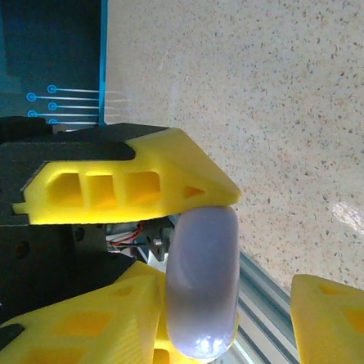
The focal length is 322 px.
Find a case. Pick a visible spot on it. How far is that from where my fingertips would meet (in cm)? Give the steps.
Where the fingertips would meet: at (224, 289), depth ≈ 9.3 cm
Case: at (203, 282), depth ≈ 8.8 cm
Forward = object depth - fingertip depth = 8.8 - 9.3 = -0.5 cm
Right of the fingertips ≈ -0.6 cm
Down from the fingertips ≈ -0.4 cm
Total distance = sqrt(forward^2 + right^2 + down^2) = sqrt((-0.5)^2 + (-0.6)^2 + (-0.4)^2) = 0.9 cm
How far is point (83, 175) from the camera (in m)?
0.094
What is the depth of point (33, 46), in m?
0.626
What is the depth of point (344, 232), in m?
0.218
